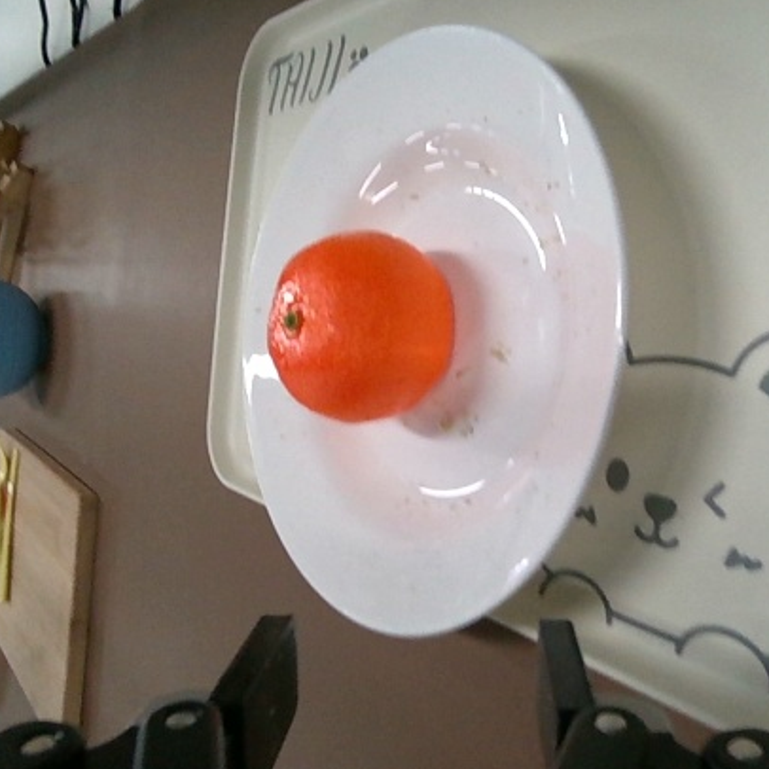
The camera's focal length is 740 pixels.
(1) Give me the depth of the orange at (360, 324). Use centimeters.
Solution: 25.8 cm.
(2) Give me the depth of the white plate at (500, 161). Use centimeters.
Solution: 26.5 cm.
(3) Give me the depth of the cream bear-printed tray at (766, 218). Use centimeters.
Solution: 21.0 cm.
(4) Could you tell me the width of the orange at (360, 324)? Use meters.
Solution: 0.070 m.
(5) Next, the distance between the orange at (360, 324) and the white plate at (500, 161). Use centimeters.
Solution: 7.8 cm.
